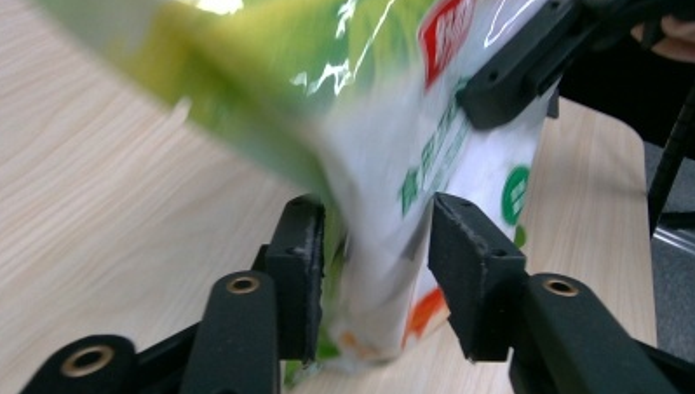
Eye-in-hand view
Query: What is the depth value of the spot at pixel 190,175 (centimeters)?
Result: About 21.6 cm
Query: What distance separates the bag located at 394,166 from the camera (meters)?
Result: About 0.088 m
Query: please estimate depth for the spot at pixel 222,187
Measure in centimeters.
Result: About 21.4 cm
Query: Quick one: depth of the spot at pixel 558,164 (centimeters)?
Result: About 27.5 cm
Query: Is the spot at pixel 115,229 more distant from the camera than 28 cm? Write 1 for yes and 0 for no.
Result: 0
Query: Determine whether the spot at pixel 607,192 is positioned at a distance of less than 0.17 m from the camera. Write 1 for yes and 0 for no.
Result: 0
